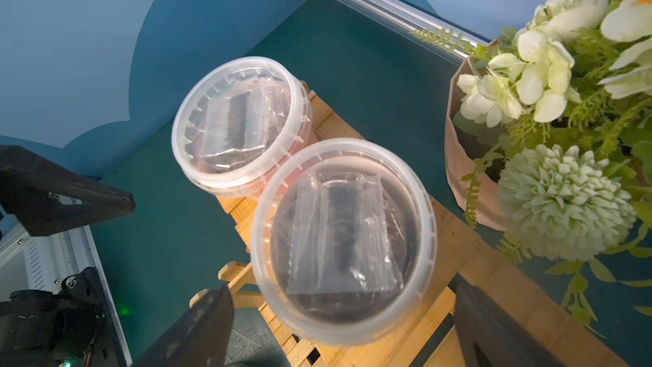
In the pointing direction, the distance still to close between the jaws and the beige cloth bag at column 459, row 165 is 0.19 meters.
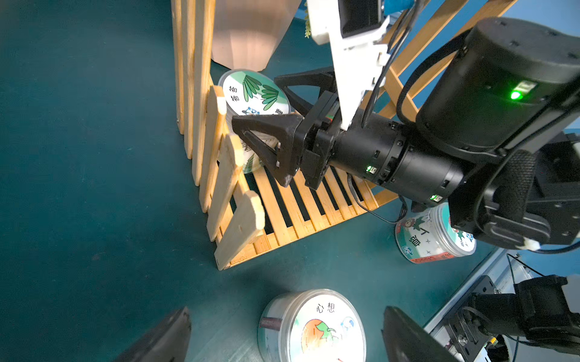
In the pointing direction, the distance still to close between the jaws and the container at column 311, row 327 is 0.05 meters.
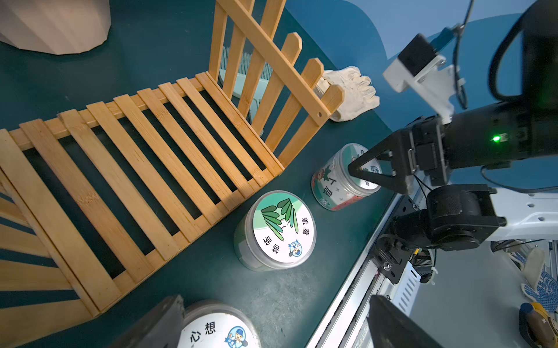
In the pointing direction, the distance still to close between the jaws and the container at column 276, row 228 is 0.11 meters.
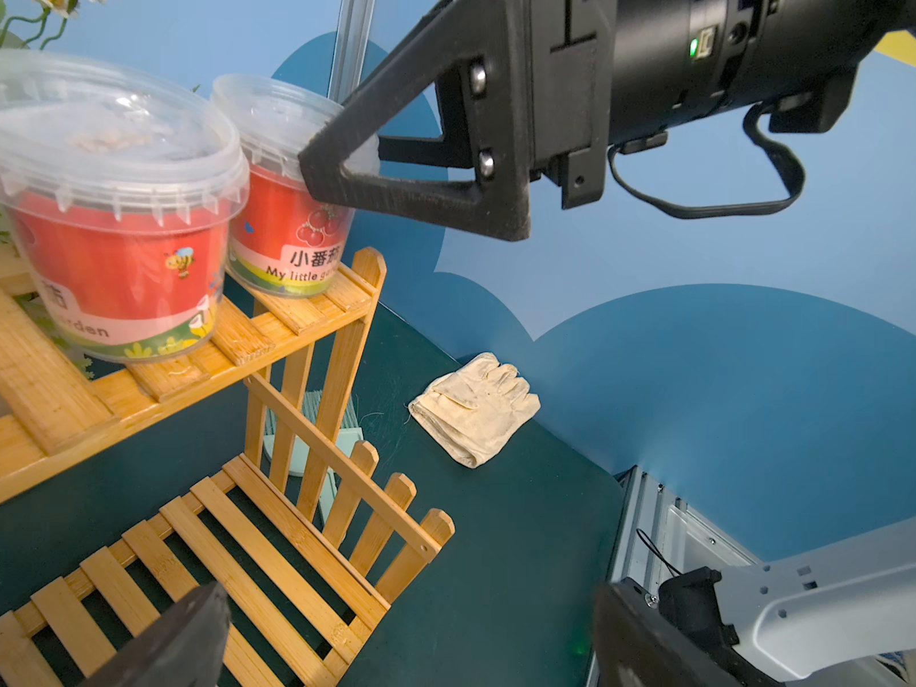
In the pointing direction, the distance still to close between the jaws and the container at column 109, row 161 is 0.04 meters.
